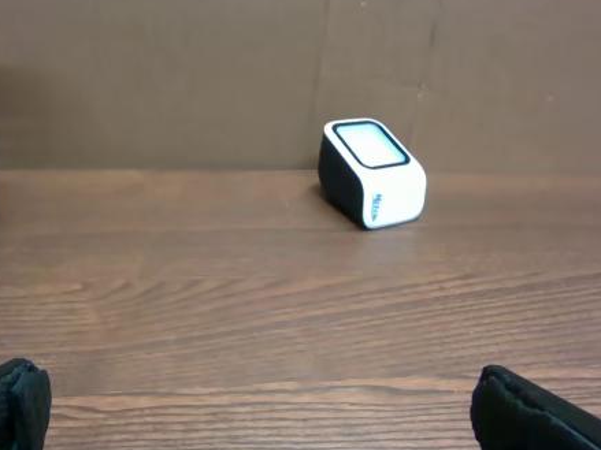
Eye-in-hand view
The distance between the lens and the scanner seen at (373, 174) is 49cm.
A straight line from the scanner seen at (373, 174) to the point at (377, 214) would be 4cm long.
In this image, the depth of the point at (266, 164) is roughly 63cm.
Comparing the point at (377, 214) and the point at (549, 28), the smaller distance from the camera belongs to the point at (377, 214).
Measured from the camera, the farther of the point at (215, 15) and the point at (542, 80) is the point at (542, 80).
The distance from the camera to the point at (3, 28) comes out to 49cm.
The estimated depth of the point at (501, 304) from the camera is 42cm.
